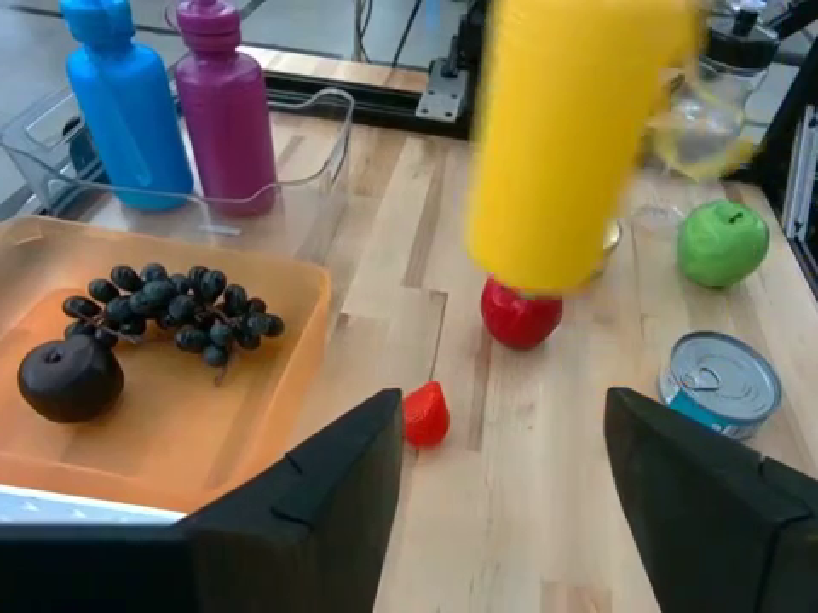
Q1. To get the red tomato at (524, 317) over to the dark round fruit at (69, 372), would it have to go right or left in the image?
[A] right
[B] left
A1. B

Q2. Can you tell me whether the small red strawberry at (425, 402) is within 20 centimeters of the gripper's fingertips in a straight line?
[A] No
[B] Yes
A2. A

Q3. Does 50 centimeters of forward motion undershoot the red tomato at (524, 317), in terms of where the gripper's fingertips end up?
[A] Yes
[B] No
A3. B

